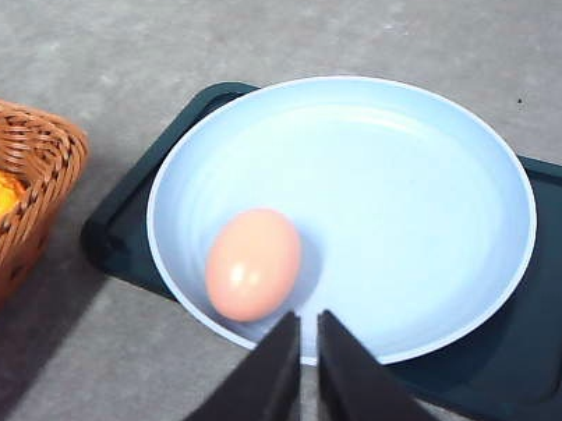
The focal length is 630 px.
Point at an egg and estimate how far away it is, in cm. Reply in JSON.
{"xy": [253, 266], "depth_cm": 28.7}
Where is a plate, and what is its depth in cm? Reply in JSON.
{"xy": [403, 194], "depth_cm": 35.9}
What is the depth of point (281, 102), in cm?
39.3
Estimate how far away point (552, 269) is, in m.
0.327
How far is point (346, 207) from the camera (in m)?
0.355
